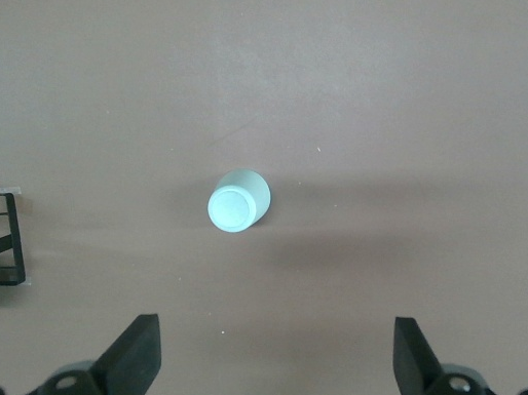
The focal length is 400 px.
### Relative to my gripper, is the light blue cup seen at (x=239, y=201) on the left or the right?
left

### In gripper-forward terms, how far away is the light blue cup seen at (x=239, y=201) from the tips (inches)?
11.6 in

